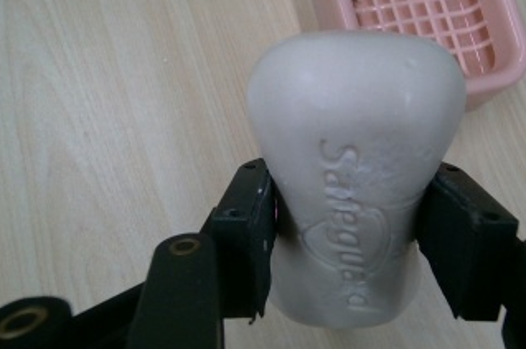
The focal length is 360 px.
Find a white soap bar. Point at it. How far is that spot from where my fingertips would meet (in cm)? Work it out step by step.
Where the fingertips would meet: at (339, 185), depth: about 11.2 cm
White soap bar: at (356, 93), depth: about 6.7 cm
Ahead = object depth - fingertip depth = 6.7 - 11.2 = -4.5 cm
Right of the fingertips: about 0.0 cm
Down from the fingertips: about -2.1 cm
Straight-line distance = sqrt(ahead^2 + right^2 + down^2) = sqrt((-4.5)^2 + 0.0^2 + (-2.1)^2) = 5.0 cm
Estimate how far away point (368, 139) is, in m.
0.068
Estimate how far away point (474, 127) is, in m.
0.187
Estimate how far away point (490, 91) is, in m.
0.158
